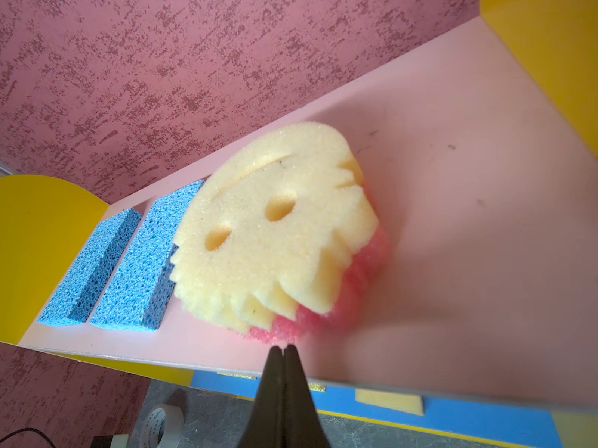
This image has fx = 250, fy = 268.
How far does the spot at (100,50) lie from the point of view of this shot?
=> approx. 31.6 cm
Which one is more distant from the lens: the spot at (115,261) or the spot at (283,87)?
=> the spot at (283,87)
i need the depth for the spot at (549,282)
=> approx. 8.3 cm
